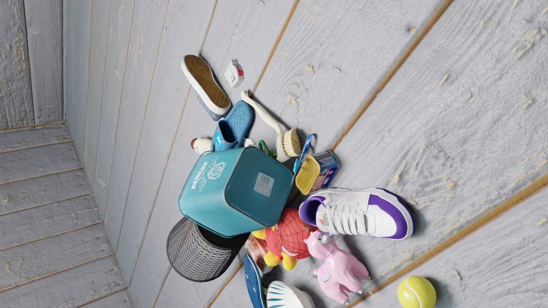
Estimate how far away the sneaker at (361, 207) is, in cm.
76.9
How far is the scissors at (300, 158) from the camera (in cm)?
88.0
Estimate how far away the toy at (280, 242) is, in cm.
95.9
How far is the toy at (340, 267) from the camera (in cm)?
84.5
